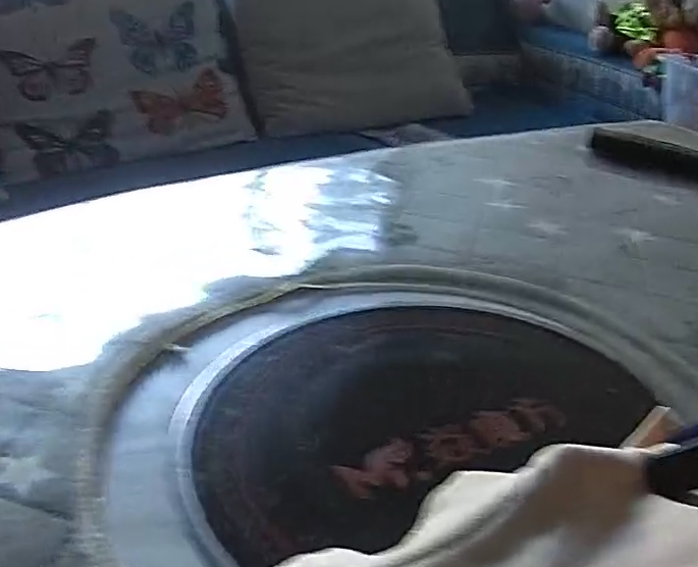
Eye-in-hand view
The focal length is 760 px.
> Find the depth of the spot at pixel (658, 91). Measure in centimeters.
180.0
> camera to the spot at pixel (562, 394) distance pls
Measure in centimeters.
35.3
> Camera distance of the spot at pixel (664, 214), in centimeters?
57.2
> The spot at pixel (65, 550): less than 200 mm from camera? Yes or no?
No.
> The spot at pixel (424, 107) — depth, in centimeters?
198.2
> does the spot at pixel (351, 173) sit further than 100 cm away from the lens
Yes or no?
No.
